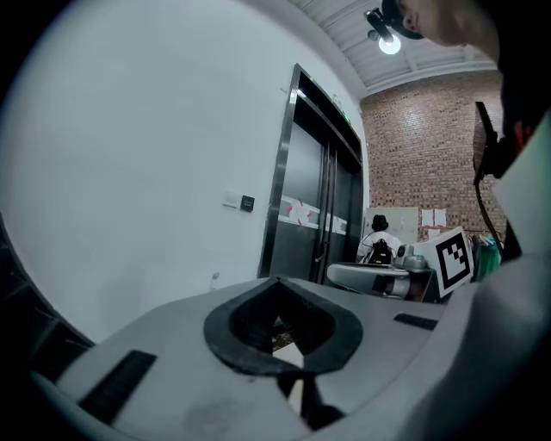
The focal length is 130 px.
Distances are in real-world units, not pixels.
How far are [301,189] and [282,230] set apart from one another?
49.8 centimetres

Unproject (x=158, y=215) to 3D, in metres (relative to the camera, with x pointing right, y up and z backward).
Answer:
(-0.558, 0.017, -0.490)

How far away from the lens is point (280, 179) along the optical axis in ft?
3.127

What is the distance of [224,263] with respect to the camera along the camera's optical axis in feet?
2.351

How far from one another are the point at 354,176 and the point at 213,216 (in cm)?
269.7

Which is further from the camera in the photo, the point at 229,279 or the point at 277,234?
the point at 277,234

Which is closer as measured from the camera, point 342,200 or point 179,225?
point 179,225

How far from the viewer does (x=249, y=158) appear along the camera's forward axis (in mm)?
809

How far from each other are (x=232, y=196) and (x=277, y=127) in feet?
2.389

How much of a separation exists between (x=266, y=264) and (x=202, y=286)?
0.436 metres

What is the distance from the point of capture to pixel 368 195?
2.662 m

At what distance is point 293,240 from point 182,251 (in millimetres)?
1002

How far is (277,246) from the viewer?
3.904 feet

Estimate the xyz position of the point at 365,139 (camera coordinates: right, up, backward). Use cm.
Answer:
(245.2, 223.2, -285.6)

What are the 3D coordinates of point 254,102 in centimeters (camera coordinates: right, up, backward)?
(-17.4, 90.1, -79.7)

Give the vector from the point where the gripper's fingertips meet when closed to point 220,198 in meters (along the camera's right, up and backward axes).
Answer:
(-0.327, 0.172, -0.590)

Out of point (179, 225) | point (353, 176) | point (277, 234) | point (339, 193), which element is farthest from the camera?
point (353, 176)

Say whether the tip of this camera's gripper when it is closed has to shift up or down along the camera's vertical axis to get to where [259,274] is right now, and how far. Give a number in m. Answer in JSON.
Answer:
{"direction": "down", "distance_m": 0.330}

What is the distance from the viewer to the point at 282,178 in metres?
0.970

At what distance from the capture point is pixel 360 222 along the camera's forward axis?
2230mm

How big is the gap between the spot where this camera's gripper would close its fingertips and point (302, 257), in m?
1.409

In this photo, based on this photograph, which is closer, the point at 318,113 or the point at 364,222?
the point at 318,113

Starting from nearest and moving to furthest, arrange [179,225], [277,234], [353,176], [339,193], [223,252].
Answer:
[179,225] → [223,252] → [277,234] → [339,193] → [353,176]

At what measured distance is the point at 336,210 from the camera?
1.877m

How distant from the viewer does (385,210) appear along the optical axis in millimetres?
2308

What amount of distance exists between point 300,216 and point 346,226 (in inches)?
51.05

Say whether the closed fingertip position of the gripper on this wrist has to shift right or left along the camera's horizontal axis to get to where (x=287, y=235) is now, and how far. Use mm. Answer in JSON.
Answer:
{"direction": "right", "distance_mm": 92}
